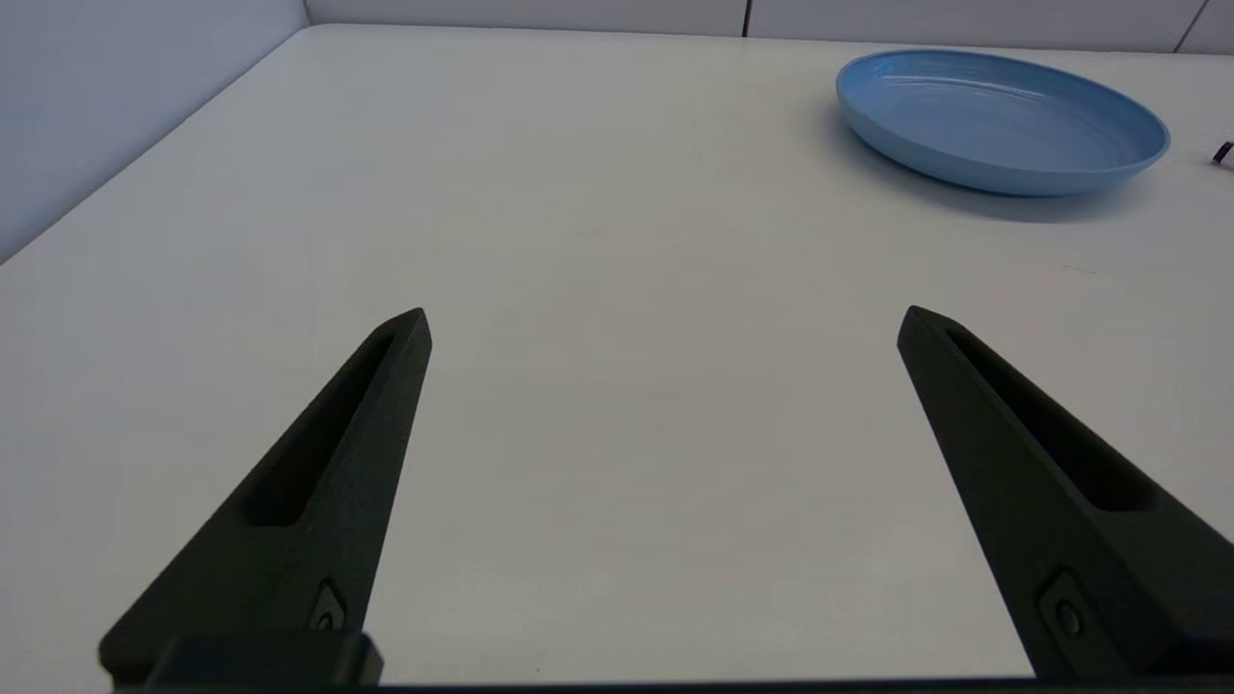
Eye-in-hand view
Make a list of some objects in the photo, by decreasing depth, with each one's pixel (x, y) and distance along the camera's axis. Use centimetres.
blue plate: [982, 121]; 43.5 cm
small black object: [1099, 572]; 6.9 cm
small black object: [297, 545]; 6.8 cm

